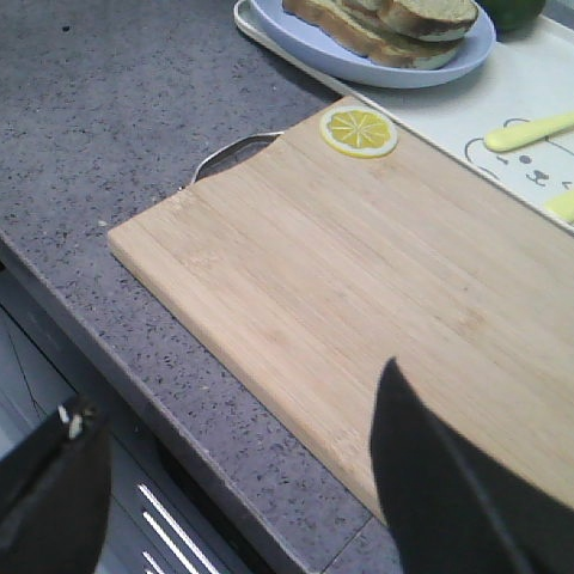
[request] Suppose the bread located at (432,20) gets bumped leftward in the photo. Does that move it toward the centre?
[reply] Yes
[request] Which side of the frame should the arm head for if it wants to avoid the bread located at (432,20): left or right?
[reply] Left
